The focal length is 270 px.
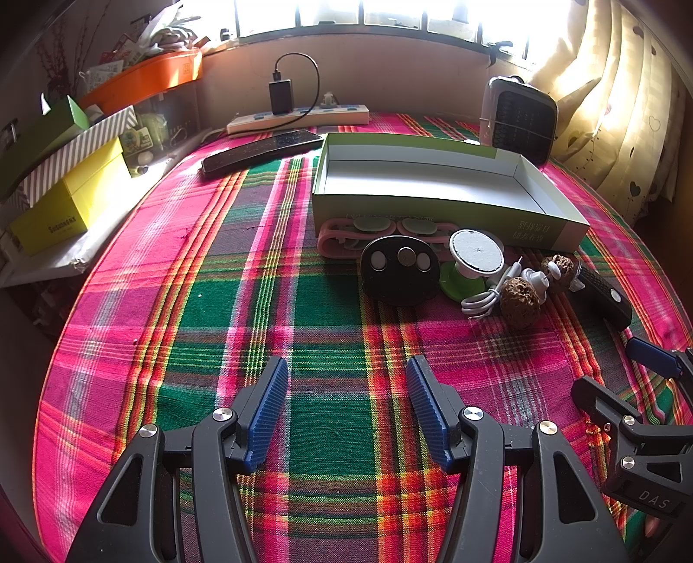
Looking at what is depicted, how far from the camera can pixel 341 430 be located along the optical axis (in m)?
0.107

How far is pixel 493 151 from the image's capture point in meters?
0.249

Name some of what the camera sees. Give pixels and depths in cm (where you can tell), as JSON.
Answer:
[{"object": "power strip", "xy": [299, 119], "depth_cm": 37.9}, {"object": "dark remote", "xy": [260, 150], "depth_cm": 28.9}, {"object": "orange tray", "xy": [142, 80]}, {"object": "black oval disc", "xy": [401, 273], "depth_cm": 14.1}, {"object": "shallow green-and-white box", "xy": [432, 182], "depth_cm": 24.3}, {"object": "pink strap", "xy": [333, 237], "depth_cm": 16.5}]

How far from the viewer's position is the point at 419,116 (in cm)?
47.5

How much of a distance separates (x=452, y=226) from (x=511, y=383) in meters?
0.106

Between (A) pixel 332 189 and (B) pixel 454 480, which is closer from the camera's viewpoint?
(B) pixel 454 480

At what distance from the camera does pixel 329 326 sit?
0.467 feet

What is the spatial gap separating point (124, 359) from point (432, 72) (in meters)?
0.702

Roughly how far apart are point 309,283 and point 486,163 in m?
0.264

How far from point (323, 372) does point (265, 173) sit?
9.22 inches

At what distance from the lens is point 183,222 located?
0.213m

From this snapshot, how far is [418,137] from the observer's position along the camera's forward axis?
0.251 meters

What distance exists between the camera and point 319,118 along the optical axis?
1.268 ft

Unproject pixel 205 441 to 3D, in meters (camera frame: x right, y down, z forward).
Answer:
(-0.041, 0.043, 0.061)

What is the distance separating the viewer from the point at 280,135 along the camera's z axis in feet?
1.085

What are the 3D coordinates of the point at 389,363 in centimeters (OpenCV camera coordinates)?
(2.1, 3.4, 12.8)

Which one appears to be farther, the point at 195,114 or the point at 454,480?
the point at 195,114

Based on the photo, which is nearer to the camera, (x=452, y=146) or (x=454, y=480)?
(x=454, y=480)
